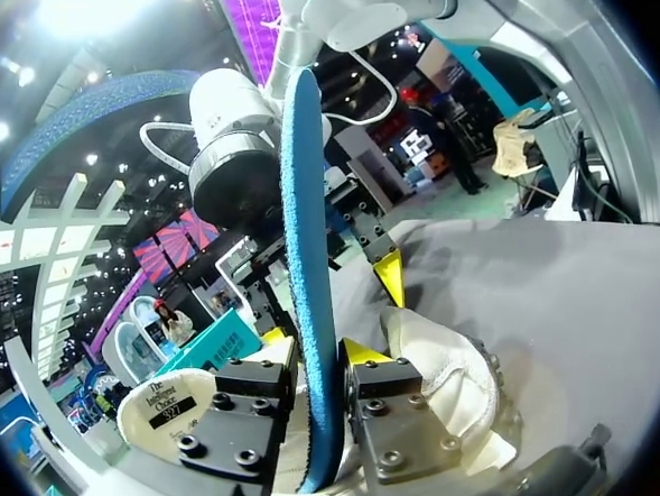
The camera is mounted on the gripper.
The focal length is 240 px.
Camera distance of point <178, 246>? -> 6.1 m
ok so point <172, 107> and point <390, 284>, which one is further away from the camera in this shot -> point <172, 107>
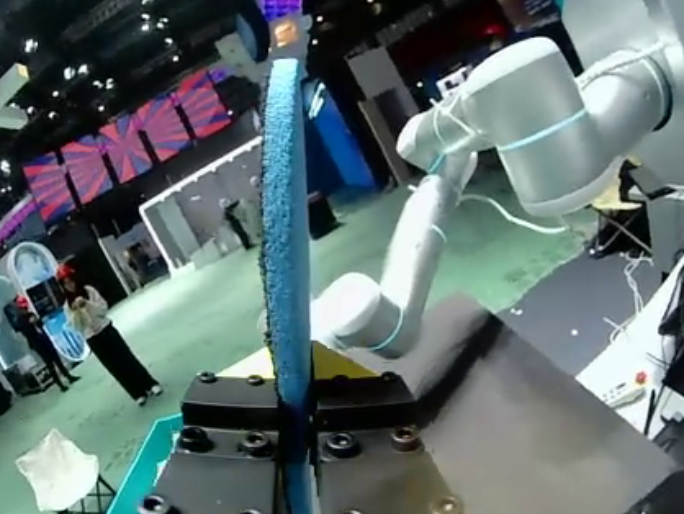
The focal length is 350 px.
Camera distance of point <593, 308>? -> 1.5 m
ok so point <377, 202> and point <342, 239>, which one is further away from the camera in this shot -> point <377, 202>
